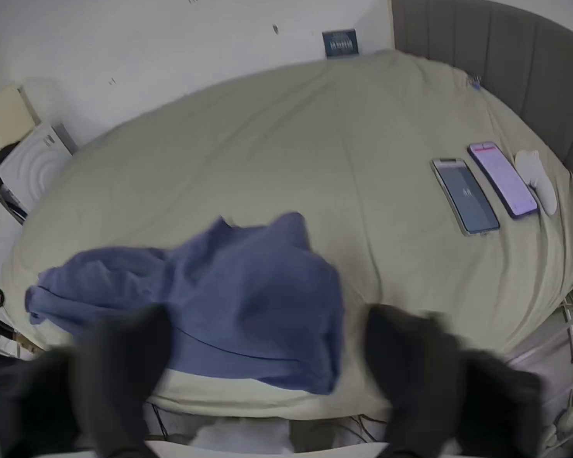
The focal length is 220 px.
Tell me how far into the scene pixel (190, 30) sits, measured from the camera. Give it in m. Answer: 0.709 m or so.
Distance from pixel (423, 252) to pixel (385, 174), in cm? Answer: approx 17.6 cm
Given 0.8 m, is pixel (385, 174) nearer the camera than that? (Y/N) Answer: Y
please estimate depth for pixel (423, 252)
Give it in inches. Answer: Roughly 11.0 in.
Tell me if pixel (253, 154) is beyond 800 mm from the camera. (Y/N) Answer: N
